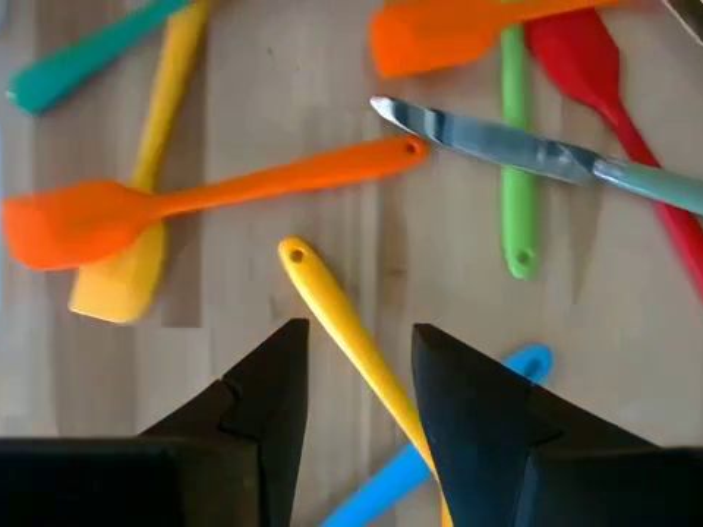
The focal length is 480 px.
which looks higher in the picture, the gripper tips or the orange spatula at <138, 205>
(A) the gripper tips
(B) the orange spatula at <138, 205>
B
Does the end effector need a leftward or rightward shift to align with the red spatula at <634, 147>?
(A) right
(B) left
A
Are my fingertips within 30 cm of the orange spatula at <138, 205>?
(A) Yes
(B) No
A
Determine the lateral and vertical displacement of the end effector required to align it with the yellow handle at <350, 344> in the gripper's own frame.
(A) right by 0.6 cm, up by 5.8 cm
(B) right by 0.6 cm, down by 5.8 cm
B
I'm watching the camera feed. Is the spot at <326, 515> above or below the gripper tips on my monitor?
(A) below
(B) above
A
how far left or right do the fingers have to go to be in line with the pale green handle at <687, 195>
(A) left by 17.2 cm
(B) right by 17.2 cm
B
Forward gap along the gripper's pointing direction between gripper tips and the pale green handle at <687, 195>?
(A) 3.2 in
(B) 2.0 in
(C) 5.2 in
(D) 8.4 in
C
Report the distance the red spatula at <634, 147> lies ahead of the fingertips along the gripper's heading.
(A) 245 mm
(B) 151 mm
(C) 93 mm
B
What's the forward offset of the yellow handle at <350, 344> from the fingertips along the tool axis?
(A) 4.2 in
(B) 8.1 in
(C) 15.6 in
A
